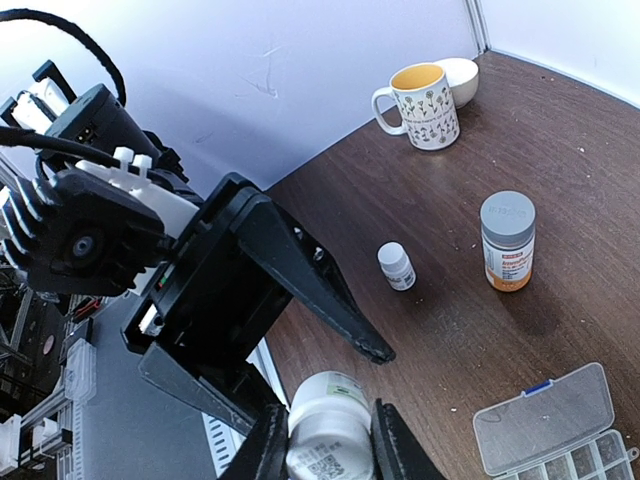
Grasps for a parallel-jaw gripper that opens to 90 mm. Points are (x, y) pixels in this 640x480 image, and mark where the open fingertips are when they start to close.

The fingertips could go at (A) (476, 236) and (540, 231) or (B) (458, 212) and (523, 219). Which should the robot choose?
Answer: A

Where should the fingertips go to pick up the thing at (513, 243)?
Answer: [[472, 233], [544, 232]]

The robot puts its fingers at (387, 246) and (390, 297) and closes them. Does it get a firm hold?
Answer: Yes

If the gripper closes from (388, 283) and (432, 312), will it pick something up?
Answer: No

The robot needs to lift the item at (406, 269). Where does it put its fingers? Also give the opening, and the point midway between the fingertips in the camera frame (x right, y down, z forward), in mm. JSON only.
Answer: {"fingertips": [[378, 278], [418, 259]], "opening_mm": 51, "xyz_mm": [84, 36, 383]}

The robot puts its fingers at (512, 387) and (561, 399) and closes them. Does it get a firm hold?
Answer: Yes

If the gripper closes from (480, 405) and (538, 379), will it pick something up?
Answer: No

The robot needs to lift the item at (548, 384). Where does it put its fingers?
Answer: [[531, 378], [542, 405]]

